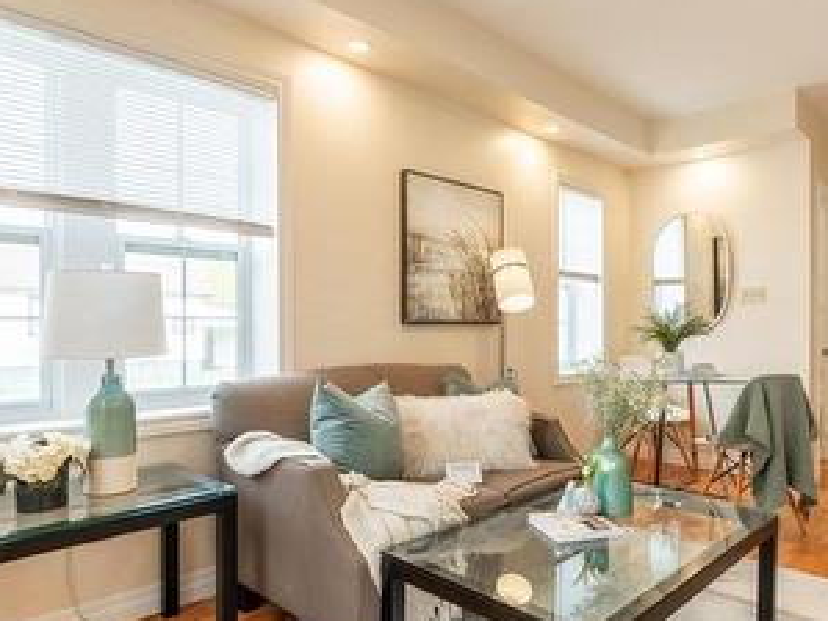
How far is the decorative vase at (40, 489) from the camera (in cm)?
172.0
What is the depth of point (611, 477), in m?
2.09
